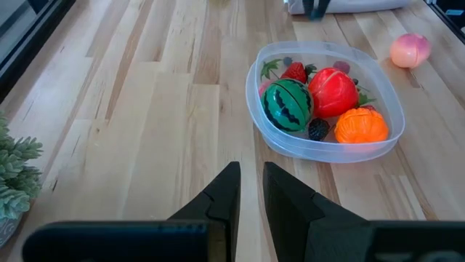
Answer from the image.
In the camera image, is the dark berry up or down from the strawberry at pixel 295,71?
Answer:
down
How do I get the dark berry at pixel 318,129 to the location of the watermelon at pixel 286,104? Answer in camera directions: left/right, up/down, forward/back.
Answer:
4.2 cm to the left / 2.5 cm up / 2.7 cm back
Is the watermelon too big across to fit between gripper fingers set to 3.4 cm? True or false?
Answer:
true
